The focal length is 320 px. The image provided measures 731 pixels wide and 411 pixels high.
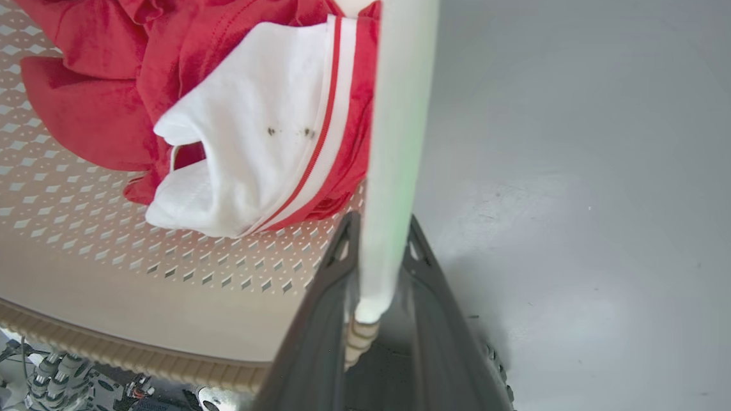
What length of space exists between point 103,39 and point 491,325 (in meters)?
0.377

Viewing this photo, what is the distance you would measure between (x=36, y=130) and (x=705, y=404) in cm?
62.0

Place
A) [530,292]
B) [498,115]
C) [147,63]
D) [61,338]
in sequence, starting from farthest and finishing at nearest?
[530,292] → [498,115] → [147,63] → [61,338]

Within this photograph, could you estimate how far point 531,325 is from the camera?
300mm

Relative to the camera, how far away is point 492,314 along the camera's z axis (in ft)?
1.003

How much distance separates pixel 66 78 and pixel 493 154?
0.284m

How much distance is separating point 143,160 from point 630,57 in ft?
1.030

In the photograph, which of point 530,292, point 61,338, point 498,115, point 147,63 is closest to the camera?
point 61,338

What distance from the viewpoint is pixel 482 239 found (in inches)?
10.60

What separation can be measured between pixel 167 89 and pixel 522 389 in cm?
43.0

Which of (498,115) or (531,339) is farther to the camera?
(531,339)

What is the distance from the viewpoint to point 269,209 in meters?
0.167

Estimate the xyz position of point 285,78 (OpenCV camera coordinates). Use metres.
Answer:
(-0.040, -0.064, 0.157)

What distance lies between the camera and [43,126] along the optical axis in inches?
7.68

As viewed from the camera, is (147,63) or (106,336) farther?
(147,63)

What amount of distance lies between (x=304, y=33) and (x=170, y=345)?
0.159 m

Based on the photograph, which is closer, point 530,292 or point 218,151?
point 218,151

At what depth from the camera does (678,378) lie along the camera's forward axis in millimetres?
287

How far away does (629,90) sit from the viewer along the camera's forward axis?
0.627 ft

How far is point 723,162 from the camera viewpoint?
0.638 ft

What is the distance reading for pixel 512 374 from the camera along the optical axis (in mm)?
339

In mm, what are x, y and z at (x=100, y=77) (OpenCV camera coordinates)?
(-161, -78, 187)

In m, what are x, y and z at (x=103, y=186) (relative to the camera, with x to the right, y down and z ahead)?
(-0.173, -0.013, 0.207)
